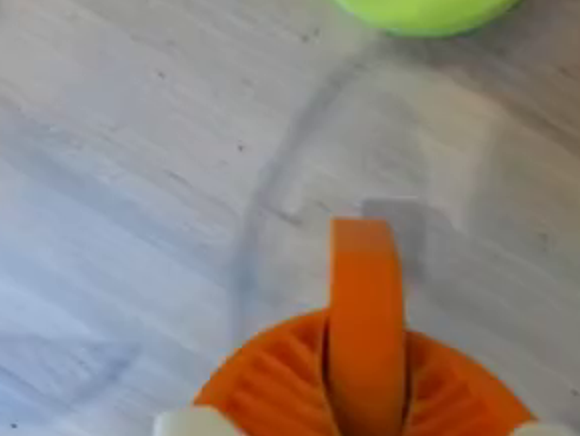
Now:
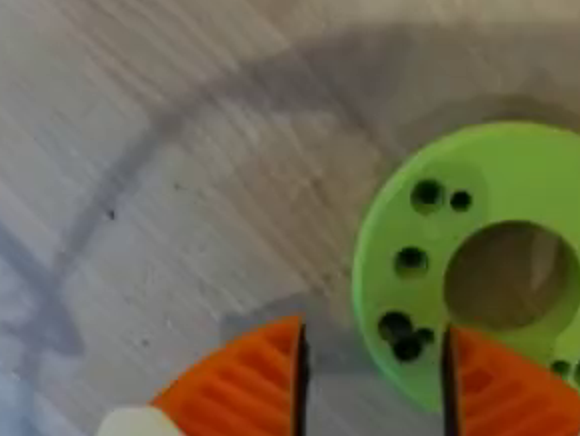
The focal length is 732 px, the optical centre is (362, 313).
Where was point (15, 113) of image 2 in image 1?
out of view
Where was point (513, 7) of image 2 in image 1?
out of view
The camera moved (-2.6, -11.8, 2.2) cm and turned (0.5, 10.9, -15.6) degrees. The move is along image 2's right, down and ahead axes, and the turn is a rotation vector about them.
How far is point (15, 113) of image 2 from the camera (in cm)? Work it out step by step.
Match in image 1: out of view, so can't triangulate
Depth ≈ 21.1 cm
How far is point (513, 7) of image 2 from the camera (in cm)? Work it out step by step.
Match in image 1: out of view, so can't triangulate
Depth ≈ 19.9 cm
